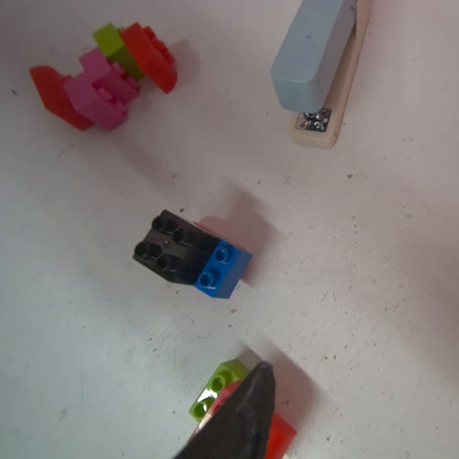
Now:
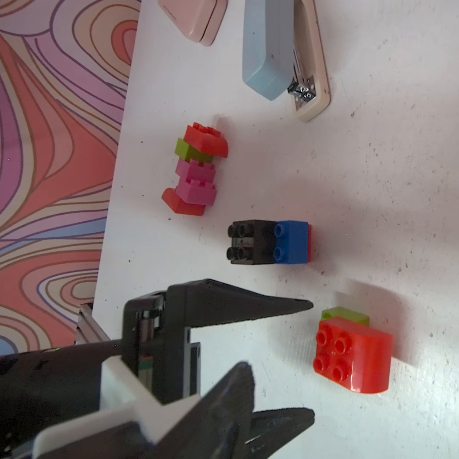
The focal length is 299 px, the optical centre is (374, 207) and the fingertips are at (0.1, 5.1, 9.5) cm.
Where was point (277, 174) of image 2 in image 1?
[230, 165]
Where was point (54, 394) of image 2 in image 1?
out of view
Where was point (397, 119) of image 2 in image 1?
[389, 215]
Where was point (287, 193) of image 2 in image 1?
[231, 194]
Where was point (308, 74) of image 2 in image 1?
[328, 105]
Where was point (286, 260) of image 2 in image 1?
[210, 290]
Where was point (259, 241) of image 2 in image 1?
[190, 255]
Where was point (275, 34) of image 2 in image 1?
[328, 57]
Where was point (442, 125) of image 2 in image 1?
[425, 253]
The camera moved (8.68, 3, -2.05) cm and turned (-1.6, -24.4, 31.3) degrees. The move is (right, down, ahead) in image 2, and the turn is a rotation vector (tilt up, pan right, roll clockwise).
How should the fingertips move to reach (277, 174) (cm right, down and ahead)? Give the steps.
In image 1: (230, 165)
Lens distortion: small
Corrected for the turn = (230, 165) rotated by (1.6, 24.4, -31.3) degrees = (359, 202)
Shift in x = 359 - 277 = 82 px
Pixels from centre = 359 - 374 = -15 px
Depth = (focal length · move right - pixels from centre · move ahead) / shift = (299 · 8.68 - (-15) · (-2.05)) / 82 = (2595.32 - 30.75) / 82 = 2564.57 / 82 = 31.3 cm
Right of the camera ≈ -10.2 cm
Down from the camera ≈ -3.3 cm
From the fingertips = (right, down, depth) - fingertips = (-10.2, -3.3, 31.3) - (0.1, 5.1, 9.5) = (-10.3, -8.4, 21.8) cm
Would closing now pinch that exact spot? no
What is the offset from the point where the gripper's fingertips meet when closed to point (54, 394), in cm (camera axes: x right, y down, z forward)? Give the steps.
In image 1: out of view, so can't triangulate
Depth ≈ 15.1 cm
Right of the camera ≈ -16.2 cm
Down from the camera ≈ 8.9 cm
From the fingertips = (right, down, depth) - fingertips = (-16.2, 8.9, 15.1) - (0.1, 5.1, 9.5) = (-16.3, 3.8, 5.6) cm
Would closing now pinch that exact spot? no
